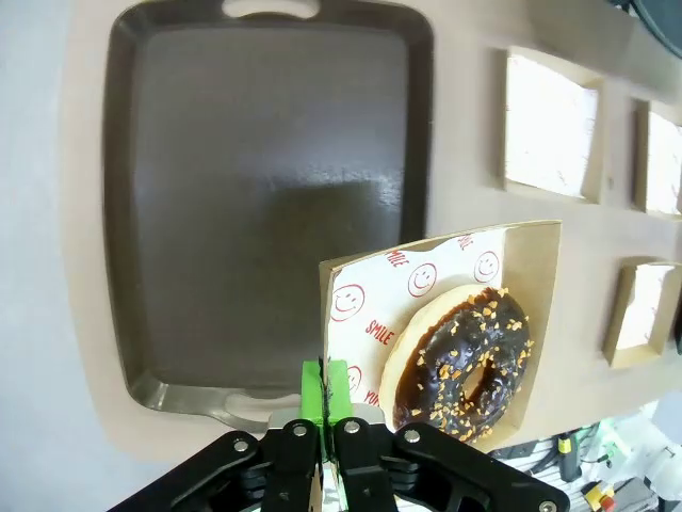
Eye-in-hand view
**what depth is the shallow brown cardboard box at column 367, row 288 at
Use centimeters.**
Maybe 15.8 centimeters.

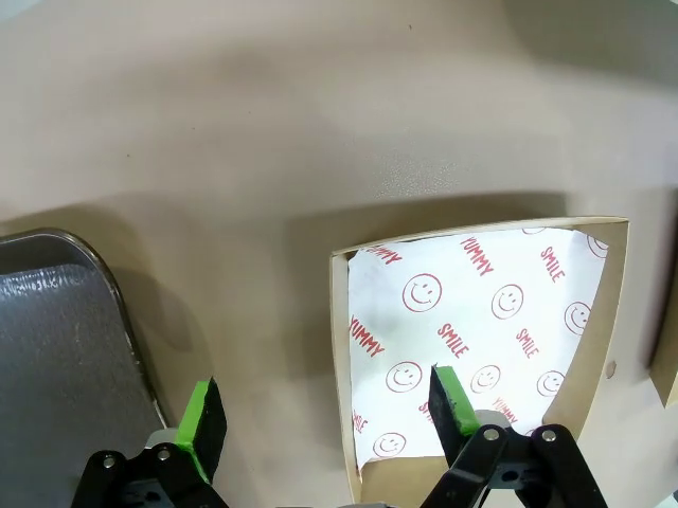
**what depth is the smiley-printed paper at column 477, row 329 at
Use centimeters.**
Maybe 17.3 centimeters.

